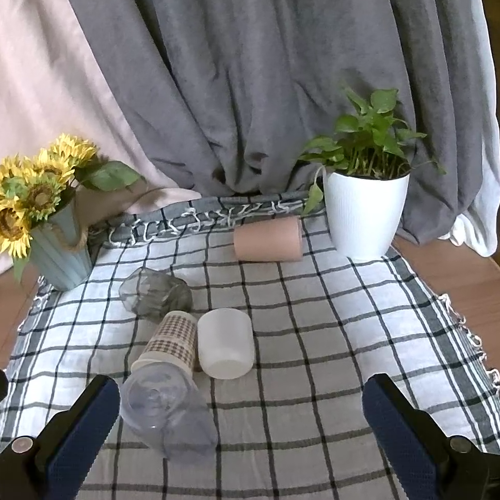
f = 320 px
need width of the pink cup at (267, 240)
Give it in cm. ~6.6 cm
What's the real length of the pink cup at (267, 240), longest dimension? Give it in cm. ~10.8 cm
is the white cup at (226, 344) thinner than 3.2 cm across
Answer yes or no. no
Is it the sunflower vase or the patterned paper cup at (170, 345) that's closer to the camera? the patterned paper cup
Which one is more in the foreground, the white potted plant or the white cup at (226, 344)? the white cup
